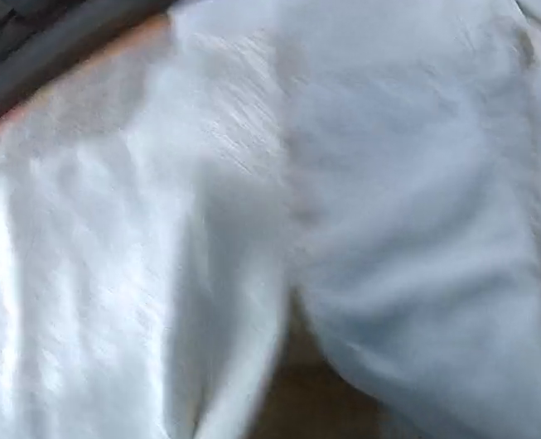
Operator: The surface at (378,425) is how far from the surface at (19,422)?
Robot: Around 12.9 cm.
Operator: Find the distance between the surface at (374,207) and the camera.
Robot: It's about 11.7 cm away.
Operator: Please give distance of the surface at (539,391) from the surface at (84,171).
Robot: My estimate is 21.1 cm.
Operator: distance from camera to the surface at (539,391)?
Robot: It's 8.5 cm away.
